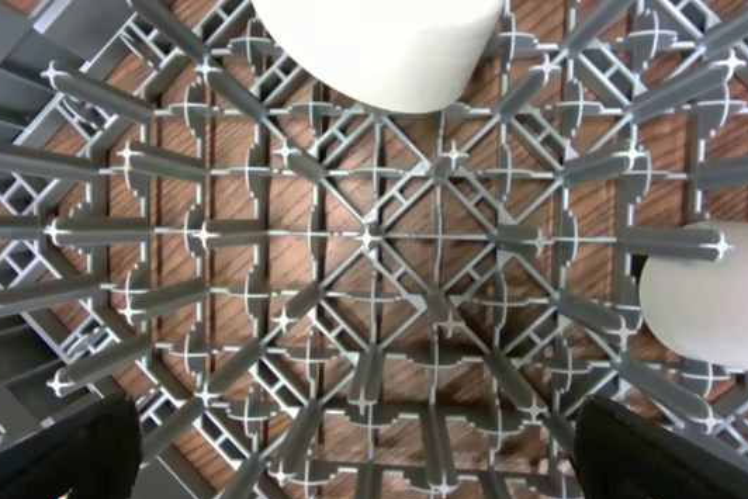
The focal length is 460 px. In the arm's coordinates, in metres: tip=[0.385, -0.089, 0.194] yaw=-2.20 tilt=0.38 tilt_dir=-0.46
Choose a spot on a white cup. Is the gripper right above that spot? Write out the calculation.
White cup: pixel (727, 308)
Where the gripper would land: (377, 290)
Gap right in the picture ≈ 0.149 m
Gap up in the picture ≈ 0.007 m (as if seen from straight overhead; perspective puts the point's pixel below the landing spot)
Picture right, in the arm's axes = (cos(yaw), sin(yaw)) = (cos(-2.20), sin(-2.20)) = (-0.589, -0.808)
Picture up, in the arm's axes = (-sin(yaw), cos(yaw)) = (0.808, -0.589)
Move = gap right × picture right + gap up × picture up = 0.149 × (-0.589, -0.808) + 0.007 × (0.808, -0.589) = (-0.082, -0.125) m
Target = tip + move = (0.385, -0.089) + (-0.082, -0.125) = (0.303, -0.214) m
Length of the move = √((-0.082)² + (-0.125)²) = 0.149 m
Lined up (within 0.02 m)? 0.149 ≥ 0.02, so no
